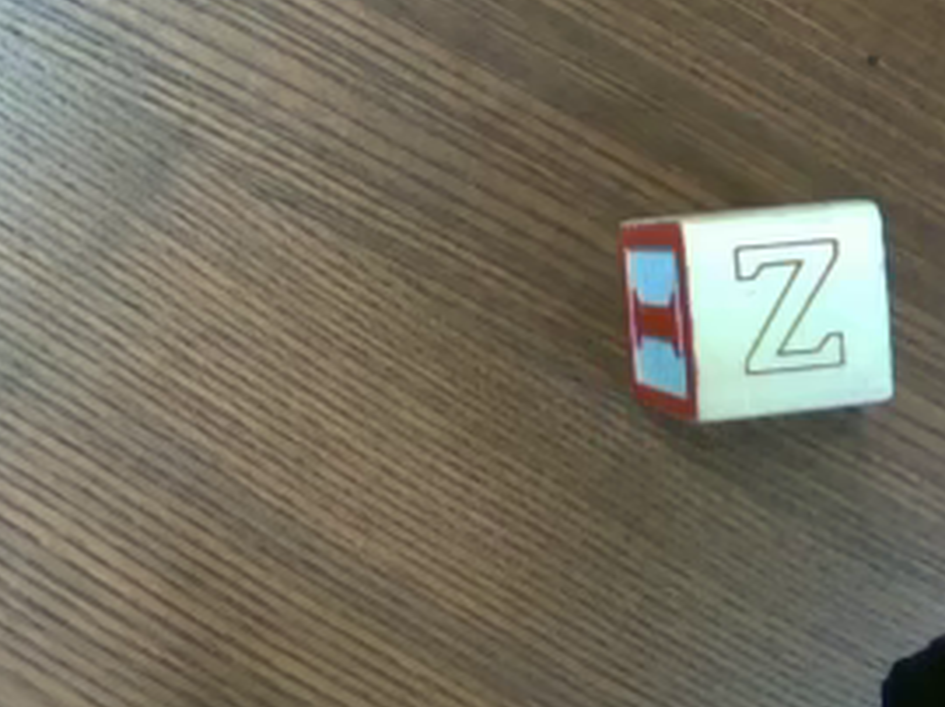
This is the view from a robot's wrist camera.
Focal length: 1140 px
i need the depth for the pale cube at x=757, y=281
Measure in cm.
16.3 centimetres
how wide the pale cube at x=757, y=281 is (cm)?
3.7 centimetres
